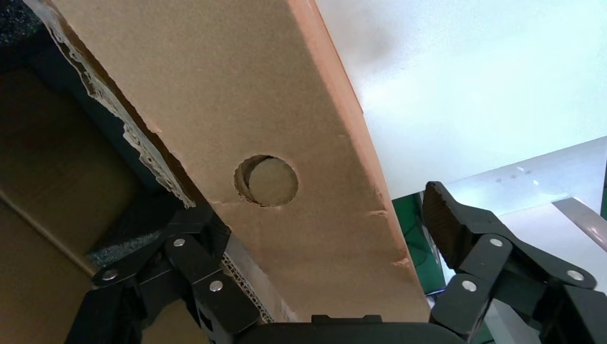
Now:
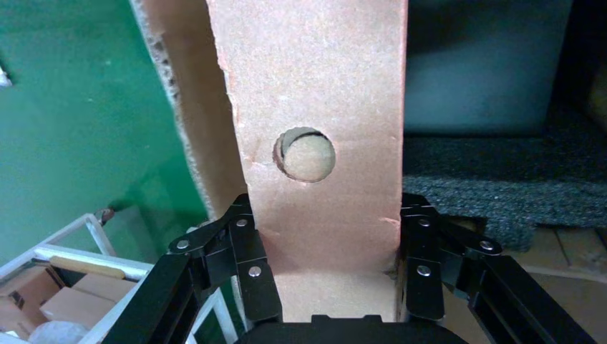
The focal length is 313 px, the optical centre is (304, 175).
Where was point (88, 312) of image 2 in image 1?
out of view
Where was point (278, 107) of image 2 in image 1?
moved
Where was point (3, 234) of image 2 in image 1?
out of view
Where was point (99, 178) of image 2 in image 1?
out of view
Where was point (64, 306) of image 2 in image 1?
out of view
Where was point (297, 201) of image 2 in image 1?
moved
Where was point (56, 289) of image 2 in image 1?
out of view
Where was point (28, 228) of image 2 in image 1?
out of view
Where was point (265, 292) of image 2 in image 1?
on the gripper
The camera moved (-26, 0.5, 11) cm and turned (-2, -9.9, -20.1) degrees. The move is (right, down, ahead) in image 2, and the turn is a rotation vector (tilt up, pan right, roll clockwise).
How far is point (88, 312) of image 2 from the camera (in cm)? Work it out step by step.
In image 1: out of view, so can't triangulate
Depth: about 98.9 cm
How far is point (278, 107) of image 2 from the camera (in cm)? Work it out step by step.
In image 1: it moved, so can't triangulate
Depth: about 10.3 cm
